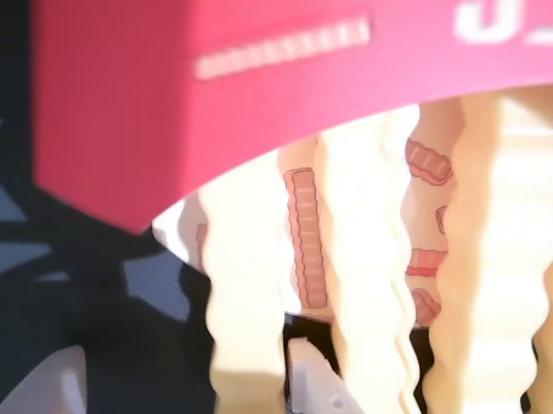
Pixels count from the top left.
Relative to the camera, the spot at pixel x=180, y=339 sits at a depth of 7.1 centimeters.
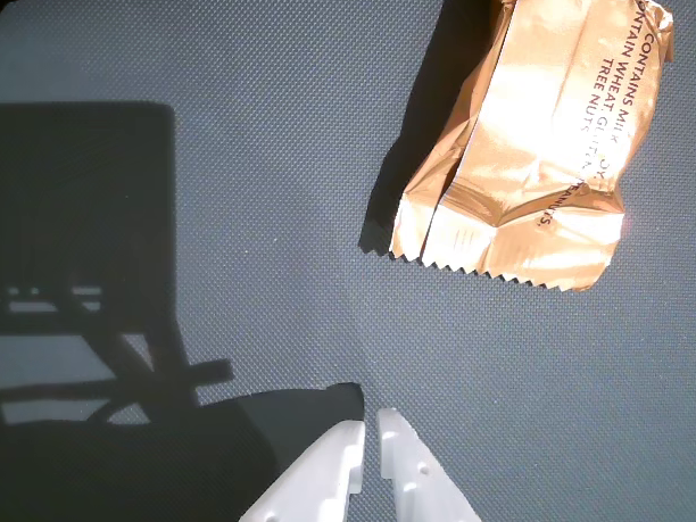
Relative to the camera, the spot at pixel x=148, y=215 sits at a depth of 10.2 centimeters.
